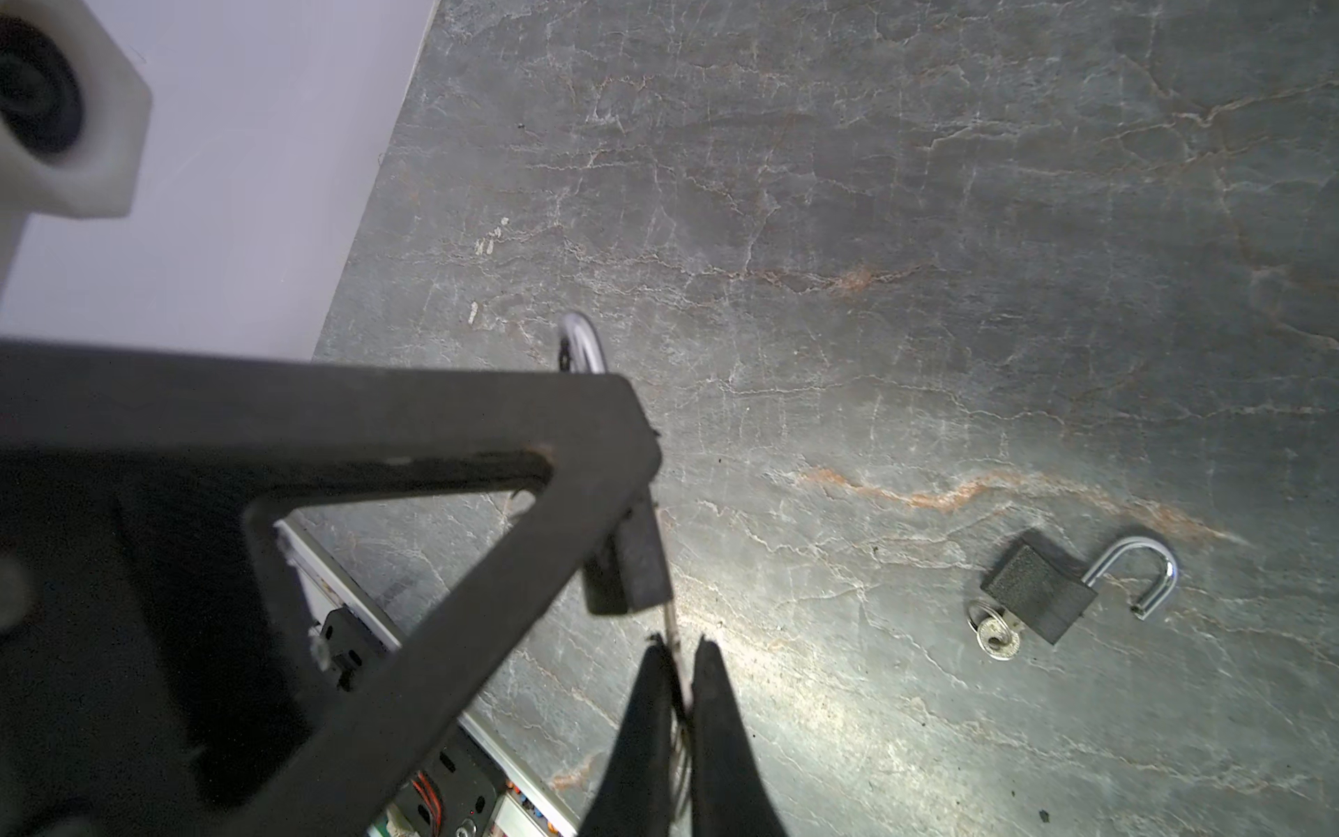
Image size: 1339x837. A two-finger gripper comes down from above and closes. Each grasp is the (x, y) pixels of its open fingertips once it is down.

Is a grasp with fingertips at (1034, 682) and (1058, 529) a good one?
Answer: Yes

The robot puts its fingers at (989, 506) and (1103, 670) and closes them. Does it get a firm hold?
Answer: Yes

